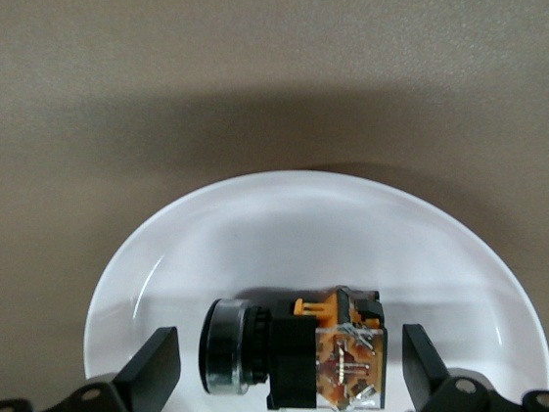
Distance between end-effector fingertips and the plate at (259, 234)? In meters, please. Looks like 0.047 meters.
